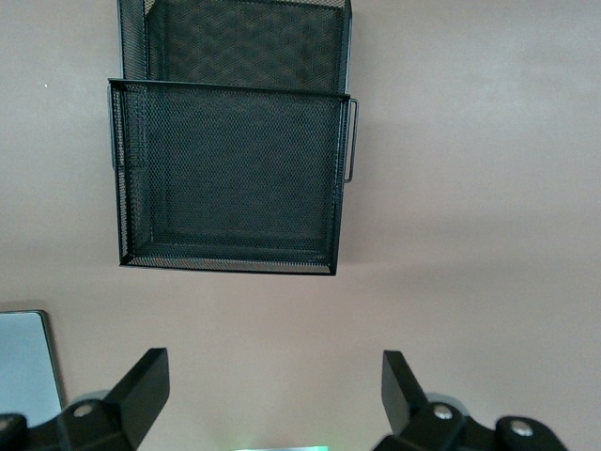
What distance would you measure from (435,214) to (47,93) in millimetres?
589

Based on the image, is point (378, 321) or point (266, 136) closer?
point (266, 136)

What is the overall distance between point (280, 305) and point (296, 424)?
229 millimetres

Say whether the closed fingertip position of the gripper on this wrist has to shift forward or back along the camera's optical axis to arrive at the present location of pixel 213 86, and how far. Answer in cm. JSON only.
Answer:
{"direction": "forward", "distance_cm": 21.0}

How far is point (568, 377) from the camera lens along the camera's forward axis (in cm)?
63.4

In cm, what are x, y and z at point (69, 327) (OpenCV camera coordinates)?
(-37.7, 16.3, 58.3)

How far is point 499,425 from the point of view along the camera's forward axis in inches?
3.91

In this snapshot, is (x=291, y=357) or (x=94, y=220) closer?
(x=94, y=220)

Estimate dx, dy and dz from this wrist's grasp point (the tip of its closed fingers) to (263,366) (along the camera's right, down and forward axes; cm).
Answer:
(-5.6, 17.6, 44.6)

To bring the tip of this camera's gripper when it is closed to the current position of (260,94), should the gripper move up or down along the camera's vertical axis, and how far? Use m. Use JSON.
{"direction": "up", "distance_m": 0.200}

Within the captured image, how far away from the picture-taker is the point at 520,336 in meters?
0.613

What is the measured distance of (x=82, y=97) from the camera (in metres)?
0.506

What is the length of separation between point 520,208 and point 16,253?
783mm

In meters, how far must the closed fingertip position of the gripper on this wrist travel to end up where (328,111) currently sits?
0.296

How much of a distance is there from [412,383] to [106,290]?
22.46 inches

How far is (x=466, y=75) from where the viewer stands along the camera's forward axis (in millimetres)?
518

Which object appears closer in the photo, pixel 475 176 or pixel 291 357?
pixel 475 176

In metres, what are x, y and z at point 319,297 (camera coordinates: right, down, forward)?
(0.027, 0.113, 0.585)

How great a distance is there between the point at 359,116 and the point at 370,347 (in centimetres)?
37.3

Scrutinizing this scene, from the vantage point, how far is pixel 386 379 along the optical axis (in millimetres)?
143

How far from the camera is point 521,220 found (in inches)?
22.36

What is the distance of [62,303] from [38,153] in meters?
0.233

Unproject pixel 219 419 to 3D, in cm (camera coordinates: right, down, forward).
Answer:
(-14.6, 33.7, 63.1)

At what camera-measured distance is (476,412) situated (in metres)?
0.644

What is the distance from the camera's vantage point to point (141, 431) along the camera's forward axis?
0.124 metres
